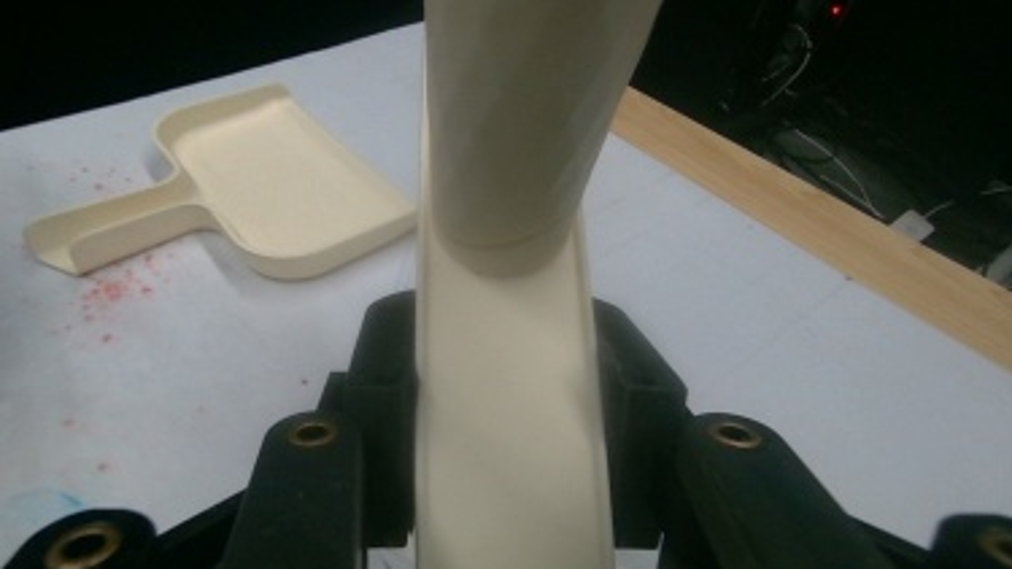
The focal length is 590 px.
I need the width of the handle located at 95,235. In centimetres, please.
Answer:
3.1 centimeters
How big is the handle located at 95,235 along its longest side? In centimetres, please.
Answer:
8.4 centimeters
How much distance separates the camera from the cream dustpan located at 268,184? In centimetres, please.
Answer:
35.1 centimeters
